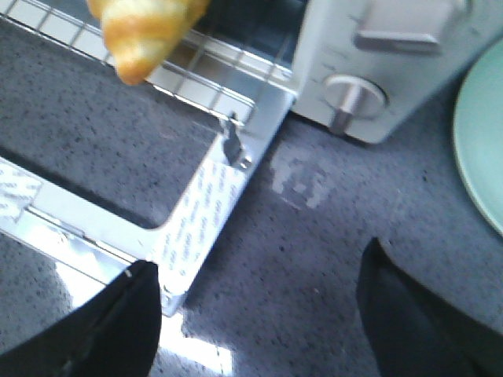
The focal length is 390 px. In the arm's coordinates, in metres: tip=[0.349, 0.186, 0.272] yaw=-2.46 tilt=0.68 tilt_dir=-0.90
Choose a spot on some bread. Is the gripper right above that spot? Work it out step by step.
Bread: at (142, 29)
Where the gripper would land: (255, 298)
Offset right in the picture ≈ -0.055 m
Offset up in the picture ≈ 0.129 m
Picture right, in the arm's axes = (cos(yaw), sin(yaw)) = (cos(-2.46), sin(-2.46)) = (-0.777, -0.630)
Picture up, in the arm's axes = (-sin(yaw), cos(yaw)) = (0.630, -0.777)
Move = offset right × picture right + offset up × picture up = -0.055 × (-0.777, -0.630) + 0.129 × (0.630, -0.777) = (0.124, -0.066) m
Goal = tip + move = (0.349, 0.186) + (0.124, -0.066) = (0.473, 0.120) m
Length of the move = √(0.124² + (-0.066)²) = 0.140 m
Lined up (within 0.02 m)? 0.140 ≥ 0.02, so no
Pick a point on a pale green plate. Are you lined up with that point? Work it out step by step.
Pale green plate: at (479, 107)
Where the gripper would land: (255, 298)
Offset right in the picture ≈ 0.170 m
Offset up in the picture ≈ 0.135 m
Picture right, in the arm's axes = (cos(yaw), sin(yaw)) = (cos(-2.46), sin(-2.46)) = (-0.777, -0.630)
Picture up, in the arm's axes = (-sin(yaw), cos(yaw)) = (0.630, -0.777)
Move = offset right × picture right + offset up × picture up = 0.170 × (-0.777, -0.630) + 0.135 × (0.630, -0.777) = (-0.047, -0.212) m
Goal = tip + move = (0.349, 0.186) + (-0.047, -0.212) = (0.302, -0.026) m
Length of the move = √((-0.047)² + (-0.212)²) = 0.217 m
Lined up (within 0.02 m)? 0.217 ≥ 0.02, so no
